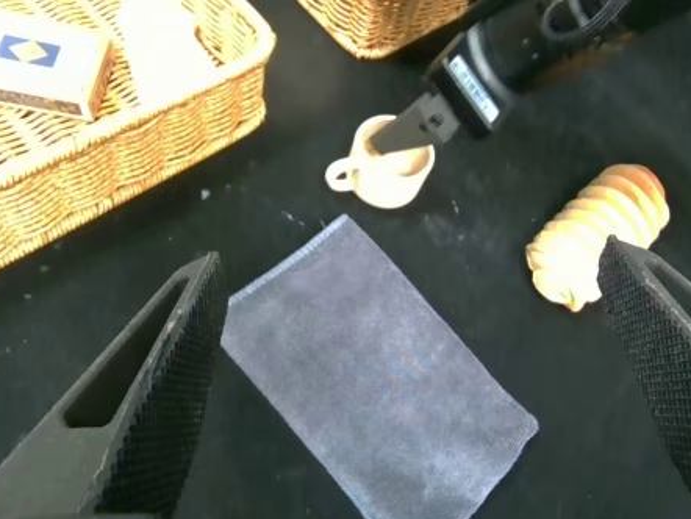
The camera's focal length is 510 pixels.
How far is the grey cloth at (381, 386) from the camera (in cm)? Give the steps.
Real span ≈ 17.9 cm
Endpoints: (282, 262), (478, 506)
Apparent span = √((478 - 282)² + (506 - 262)²) = 313 px
Depth = focal length · real span / apparent span = 510 · 17.9 / 313 = 29.2 cm
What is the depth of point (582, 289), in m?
0.340
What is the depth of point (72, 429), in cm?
7.1
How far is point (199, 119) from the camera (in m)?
0.304
